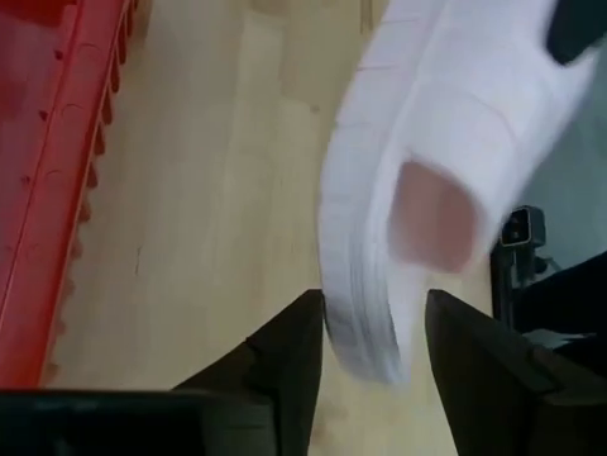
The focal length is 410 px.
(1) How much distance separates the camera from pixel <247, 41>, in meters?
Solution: 0.458 meters.
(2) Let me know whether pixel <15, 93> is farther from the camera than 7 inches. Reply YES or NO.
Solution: YES.
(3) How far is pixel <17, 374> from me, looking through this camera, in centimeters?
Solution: 16.1 centimeters.
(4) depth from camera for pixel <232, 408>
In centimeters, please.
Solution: 4.3 centimeters.
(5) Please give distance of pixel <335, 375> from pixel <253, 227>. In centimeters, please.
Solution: 16.8 centimeters.
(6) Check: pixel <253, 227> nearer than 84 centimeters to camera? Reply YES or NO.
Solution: YES.
